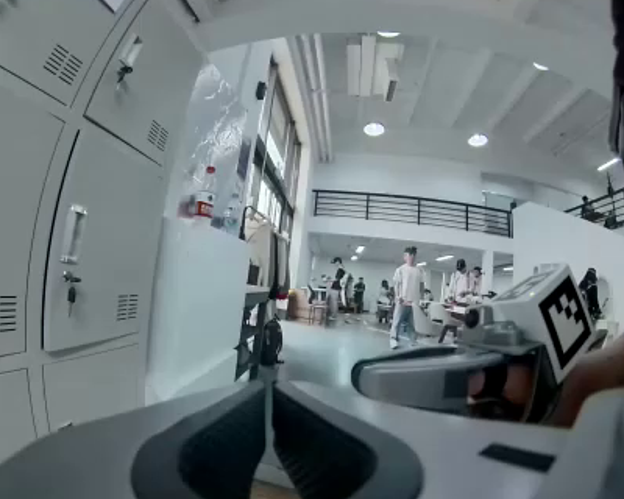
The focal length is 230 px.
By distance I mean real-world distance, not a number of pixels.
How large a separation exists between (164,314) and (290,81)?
204.83 inches

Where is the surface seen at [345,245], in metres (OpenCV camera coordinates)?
(0.915, -0.109, 6.481)

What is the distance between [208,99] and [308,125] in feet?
17.67

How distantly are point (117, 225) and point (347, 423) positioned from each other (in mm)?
559

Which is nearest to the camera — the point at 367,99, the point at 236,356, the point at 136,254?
the point at 136,254

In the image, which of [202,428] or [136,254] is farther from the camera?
[136,254]

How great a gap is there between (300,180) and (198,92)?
219.72 inches

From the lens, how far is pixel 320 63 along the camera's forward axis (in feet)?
13.50

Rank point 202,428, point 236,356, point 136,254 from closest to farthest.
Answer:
point 202,428
point 136,254
point 236,356

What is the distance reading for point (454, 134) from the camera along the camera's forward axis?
6.04m

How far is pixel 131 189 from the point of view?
0.44m

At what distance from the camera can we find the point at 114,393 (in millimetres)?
382

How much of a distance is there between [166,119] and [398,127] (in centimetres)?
690.8

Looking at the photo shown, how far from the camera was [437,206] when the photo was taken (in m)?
6.46

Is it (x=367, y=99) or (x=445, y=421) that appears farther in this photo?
(x=367, y=99)

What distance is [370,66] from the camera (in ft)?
14.27

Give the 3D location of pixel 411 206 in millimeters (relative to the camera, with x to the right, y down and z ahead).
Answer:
(2780, -1201, 6534)

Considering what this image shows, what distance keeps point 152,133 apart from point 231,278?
60.4 centimetres

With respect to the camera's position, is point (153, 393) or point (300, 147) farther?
point (300, 147)

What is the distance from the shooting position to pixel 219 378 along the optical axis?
78.9 cm

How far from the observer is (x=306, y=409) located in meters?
0.08

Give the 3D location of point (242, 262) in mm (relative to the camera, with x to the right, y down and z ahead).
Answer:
(-305, 58, 1004)

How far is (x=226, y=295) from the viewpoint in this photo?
2.865ft
